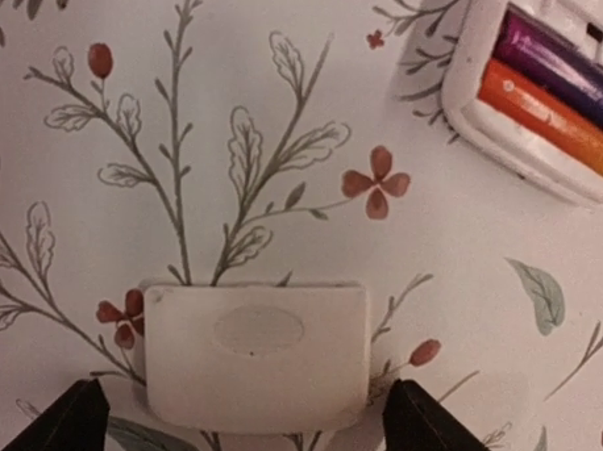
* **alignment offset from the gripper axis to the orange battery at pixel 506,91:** 50 millimetres right, then 70 millimetres up
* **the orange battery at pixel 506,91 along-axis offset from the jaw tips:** 13 millimetres
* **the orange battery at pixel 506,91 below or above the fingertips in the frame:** above
